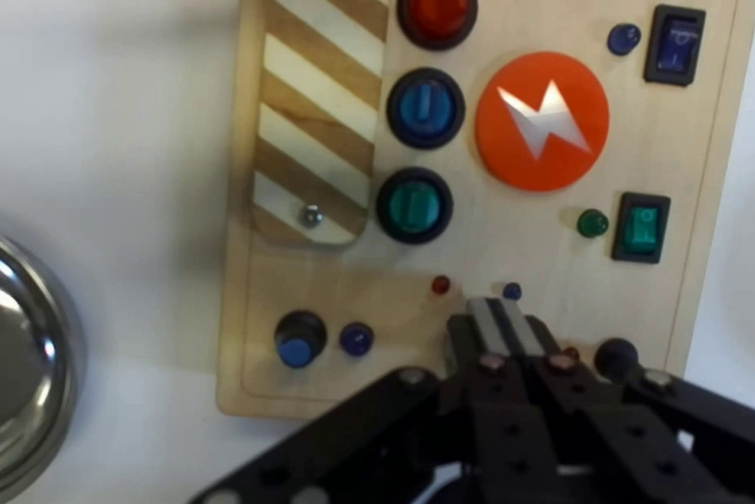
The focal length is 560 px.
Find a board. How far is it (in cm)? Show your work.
Position in the image: (502, 241)
Edge pixels: (230, 209), (716, 209)
Span in pixels = 716 - 230 = 486 px
Actual span ≈ 14.8 cm
Depth = focal length × actual span / span in pixels = 560 × 14.8 / 486 = 17.1 cm
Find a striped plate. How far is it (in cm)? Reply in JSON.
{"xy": [314, 115], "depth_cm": 15.5}
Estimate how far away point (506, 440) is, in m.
0.096
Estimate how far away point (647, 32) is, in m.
0.163
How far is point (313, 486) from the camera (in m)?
0.091
